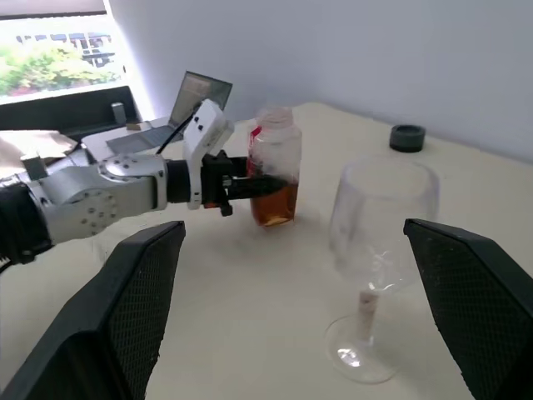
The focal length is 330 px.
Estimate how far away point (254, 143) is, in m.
0.370
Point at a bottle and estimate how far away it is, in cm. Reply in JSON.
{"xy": [275, 147], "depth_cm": 36.5}
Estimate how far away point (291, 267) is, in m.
0.388
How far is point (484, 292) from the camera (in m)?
0.068
